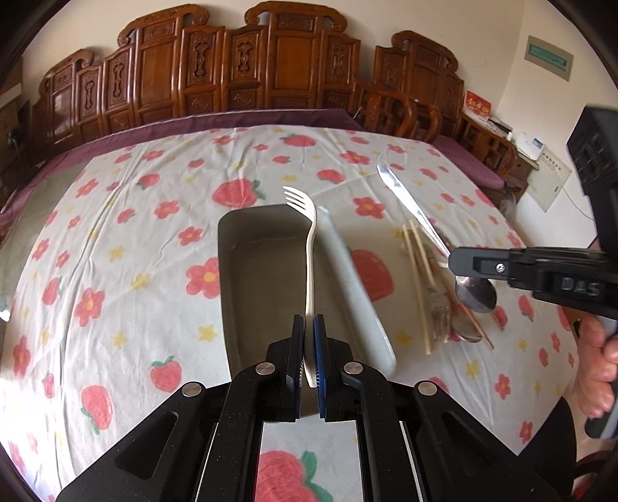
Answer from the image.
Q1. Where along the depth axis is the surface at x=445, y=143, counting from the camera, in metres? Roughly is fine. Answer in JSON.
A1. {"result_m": 1.03}

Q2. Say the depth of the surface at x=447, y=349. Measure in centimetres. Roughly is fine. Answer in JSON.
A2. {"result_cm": 23}

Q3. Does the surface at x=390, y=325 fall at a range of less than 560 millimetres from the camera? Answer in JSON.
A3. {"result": true}

